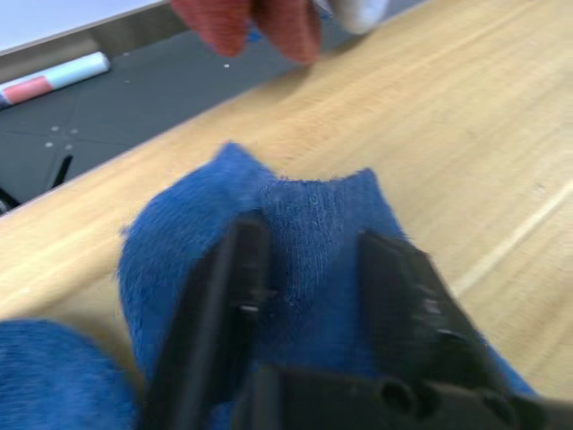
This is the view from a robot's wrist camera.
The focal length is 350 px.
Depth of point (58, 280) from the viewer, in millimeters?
114 millimeters

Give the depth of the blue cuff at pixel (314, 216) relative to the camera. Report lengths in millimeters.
100 millimeters

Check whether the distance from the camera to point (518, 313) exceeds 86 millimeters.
yes

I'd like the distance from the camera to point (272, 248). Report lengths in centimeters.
9.5 centimeters

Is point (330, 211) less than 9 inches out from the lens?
yes

